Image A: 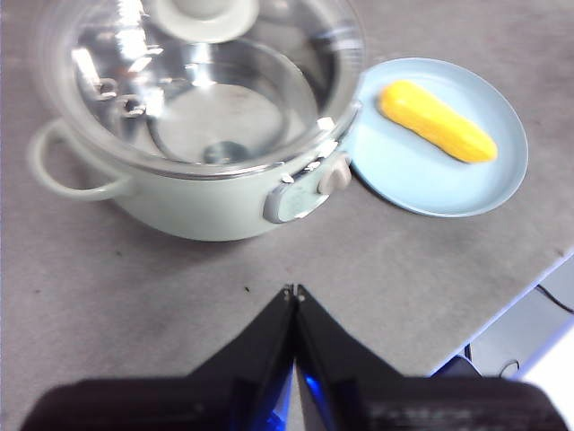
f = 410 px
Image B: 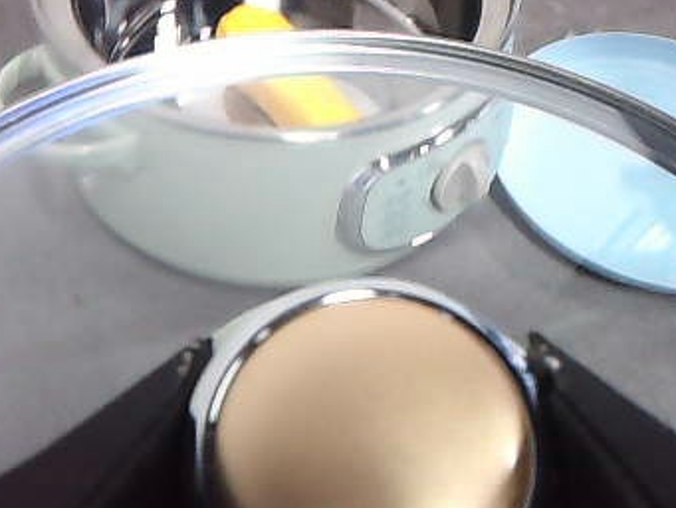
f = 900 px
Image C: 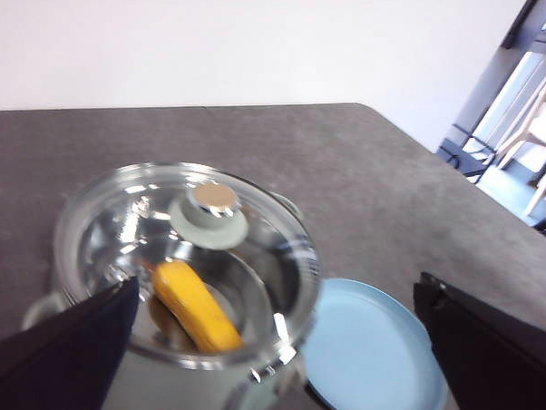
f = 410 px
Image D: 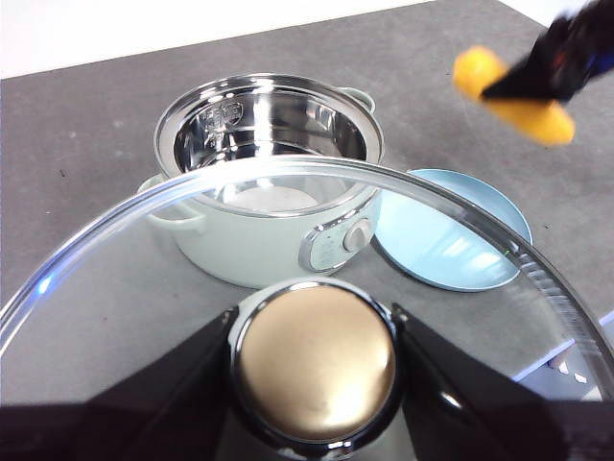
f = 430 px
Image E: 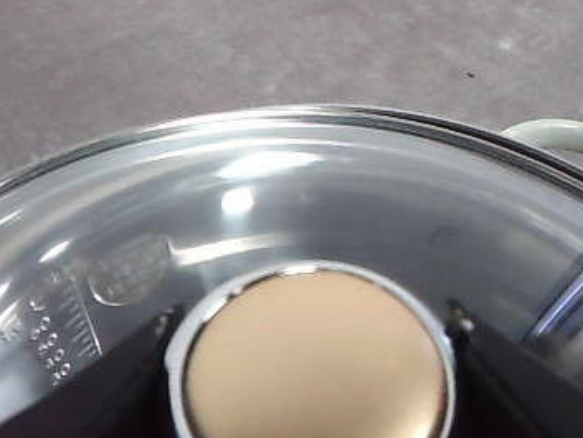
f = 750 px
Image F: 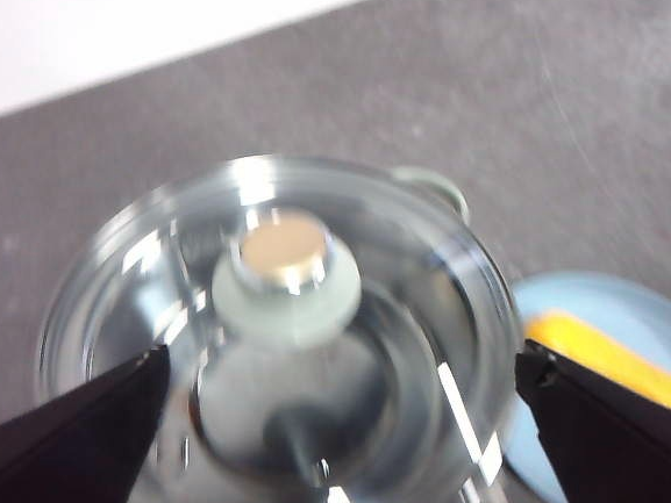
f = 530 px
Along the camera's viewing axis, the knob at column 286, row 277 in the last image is 23cm out.
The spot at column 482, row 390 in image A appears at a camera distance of 5cm.
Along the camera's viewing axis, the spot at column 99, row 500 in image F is 10cm out.
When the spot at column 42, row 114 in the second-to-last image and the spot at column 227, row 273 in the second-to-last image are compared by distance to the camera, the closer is the spot at column 227, row 273 in the second-to-last image.
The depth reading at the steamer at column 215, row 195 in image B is 40cm.
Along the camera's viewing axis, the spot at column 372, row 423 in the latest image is 35cm out.
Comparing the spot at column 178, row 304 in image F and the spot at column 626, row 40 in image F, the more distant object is the spot at column 626, row 40 in image F.
